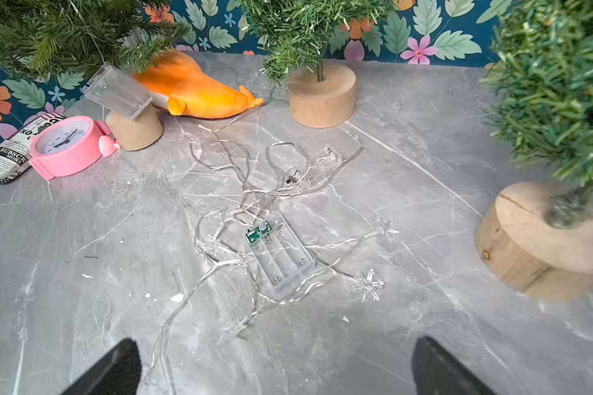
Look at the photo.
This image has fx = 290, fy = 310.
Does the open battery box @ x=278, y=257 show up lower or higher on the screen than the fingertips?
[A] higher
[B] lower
A
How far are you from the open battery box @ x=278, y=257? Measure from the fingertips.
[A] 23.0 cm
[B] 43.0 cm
A
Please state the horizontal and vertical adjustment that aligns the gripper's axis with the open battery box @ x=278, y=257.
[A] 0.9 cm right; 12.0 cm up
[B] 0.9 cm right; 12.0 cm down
B
